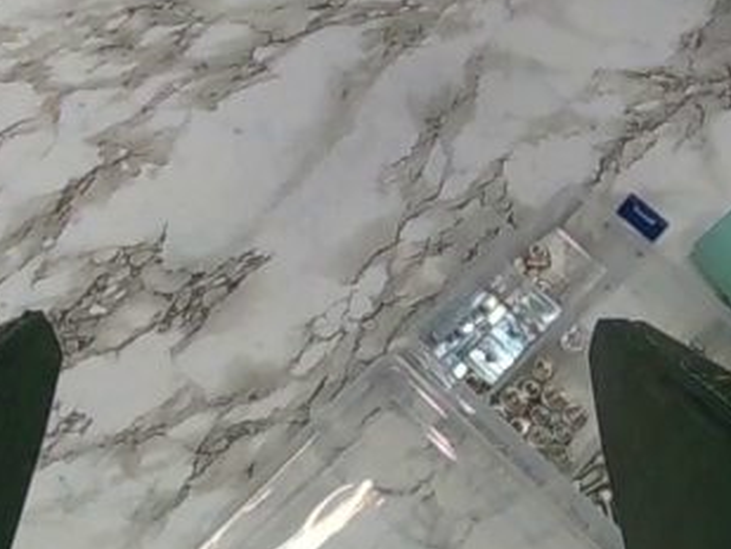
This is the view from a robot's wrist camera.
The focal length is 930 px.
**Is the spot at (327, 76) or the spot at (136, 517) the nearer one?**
Going with the spot at (136, 517).

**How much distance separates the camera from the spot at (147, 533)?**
I'd say 42.4 centimetres.

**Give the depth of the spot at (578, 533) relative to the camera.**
That's 44.6 centimetres.

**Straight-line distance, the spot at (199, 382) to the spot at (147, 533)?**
Roughly 7.5 centimetres in a straight line.

